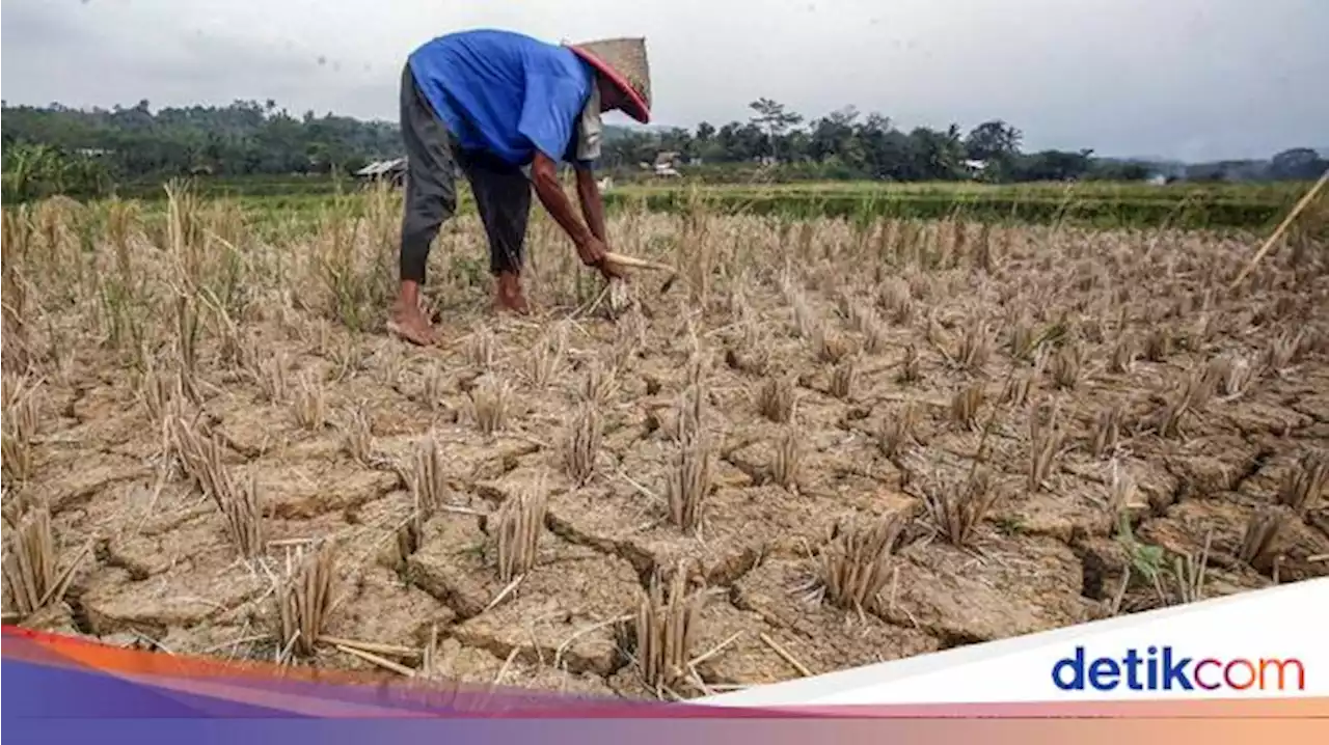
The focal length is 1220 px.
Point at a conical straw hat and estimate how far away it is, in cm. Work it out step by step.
Location: (623, 71)
Edges: (601, 40), (650, 118)
Span in the image = sqrt((650 - 601)^2 + (118 - 40)^2) = 92 px
Real span ≈ 28.8 cm
Distance = focal length * real span / span in the image = 1220 * 28.8 / 92 = 381.9 cm
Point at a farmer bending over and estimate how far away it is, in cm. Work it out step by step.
Location: (503, 137)
Edges: (388, 326), (579, 44)
Span in the image = sqrt((579 - 388)^2 + (326 - 44)^2) = 341 px
Real span ≈ 119.3 cm
Distance = focal length * real span / span in the image = 1220 * 119.3 / 341 = 426.8 cm
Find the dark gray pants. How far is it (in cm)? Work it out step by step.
Location: (442, 189)
Edges: (403, 70), (512, 271)
Span in the image = sqrt((512 - 403)^2 + (271 - 70)^2) = 229 px
Real span ≈ 82.5 cm
Distance = focal length * real span / span in the image = 1220 * 82.5 / 229 = 439.5 cm
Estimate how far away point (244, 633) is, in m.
2.514
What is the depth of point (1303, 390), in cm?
320.8
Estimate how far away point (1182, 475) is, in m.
3.133
